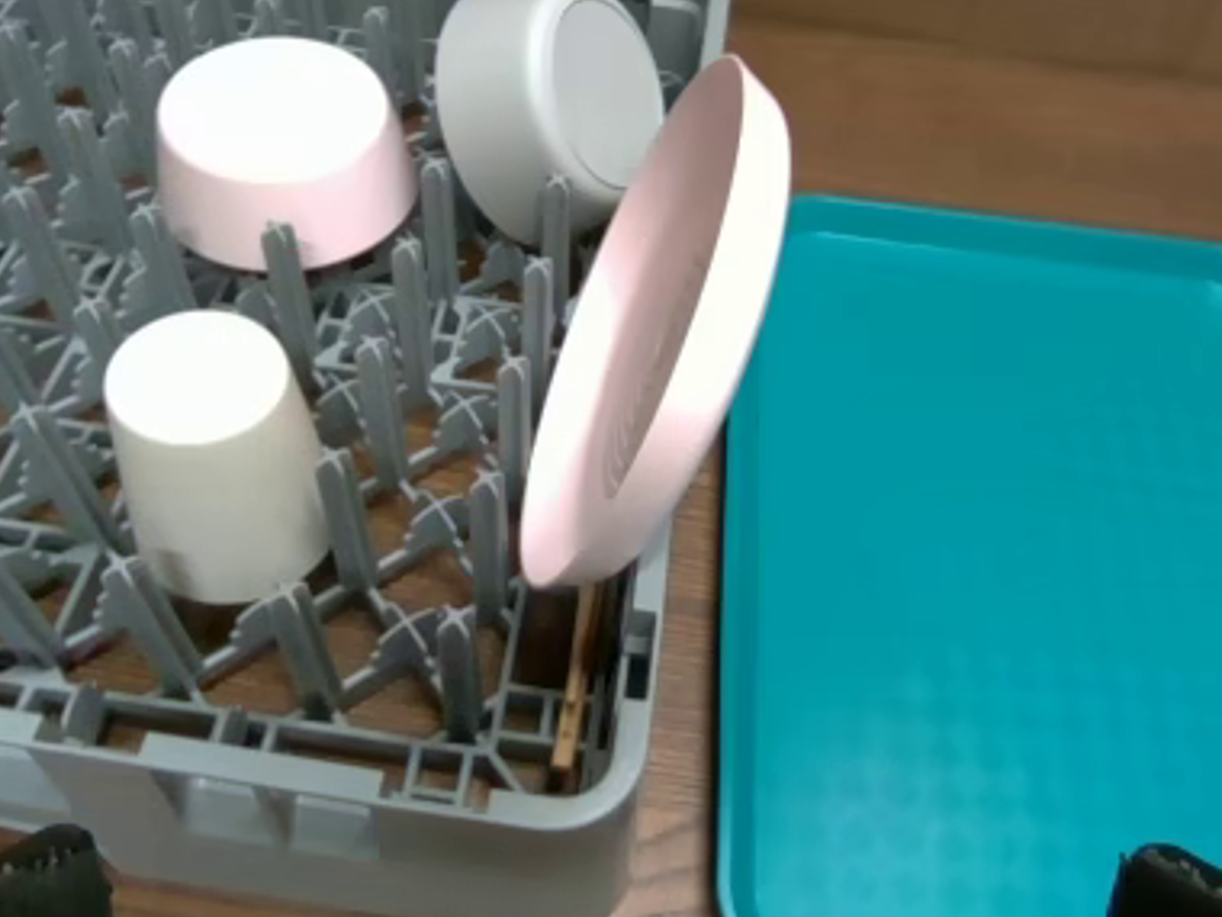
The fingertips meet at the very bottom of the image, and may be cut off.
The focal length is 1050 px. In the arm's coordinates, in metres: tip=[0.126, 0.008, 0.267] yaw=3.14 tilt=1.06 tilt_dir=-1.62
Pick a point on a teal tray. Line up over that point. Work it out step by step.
Teal tray: pixel (1066, 638)
Going straight down, the gripper lands: below the picture
Offset right in the picture: about 0.215 m
Offset up in the picture: about 0.178 m
Picture right, in the arm's axes = (cos(yaw), sin(yaw)) = (cos(3.14), sin(3.14)) = (-1.000, 0.002)
Picture up, in the arm's axes = (-sin(yaw), cos(yaw)) = (-0.002, -1.000)
Move = offset right * picture right + offset up * picture up = 0.215 * (-1.000, 0.002) + 0.178 * (-0.002, -1.000) = (-0.215, -0.178) m
Goal = tip + move = (0.126, 0.008) + (-0.215, -0.178) = (-0.089, -0.170) m
Length of the move = sqrt((-0.215)^2 + (-0.178)^2) = 0.279 m
Already lined up (within 0.02 m)? 0.279 >= 0.02, so no
